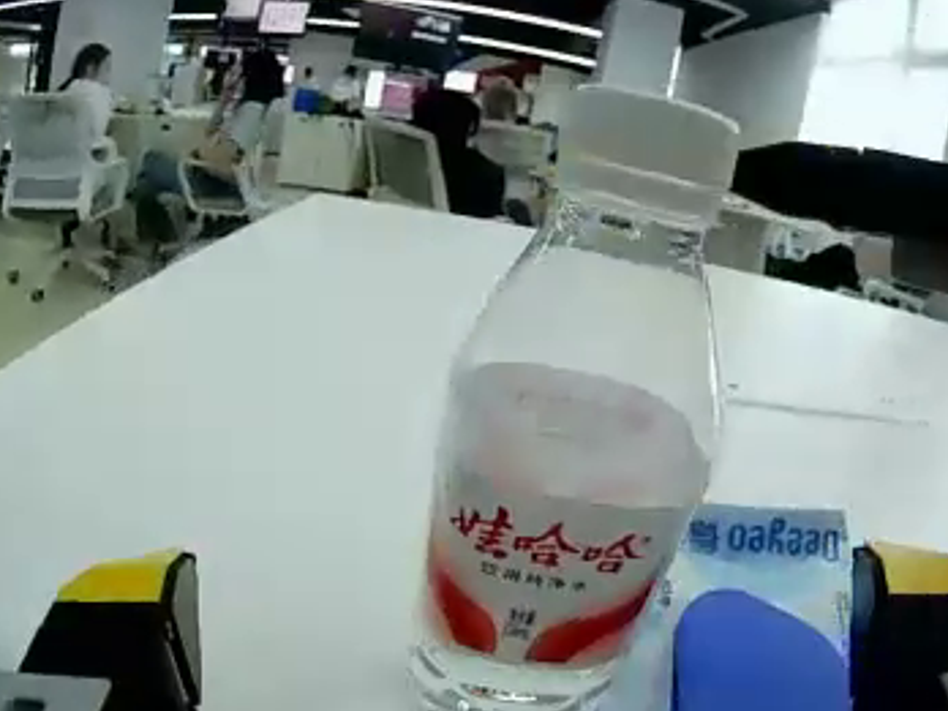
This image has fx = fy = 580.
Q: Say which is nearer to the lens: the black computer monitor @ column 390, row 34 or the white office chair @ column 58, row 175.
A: the white office chair
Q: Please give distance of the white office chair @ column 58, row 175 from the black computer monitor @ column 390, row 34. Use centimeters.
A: about 195.5 centimetres
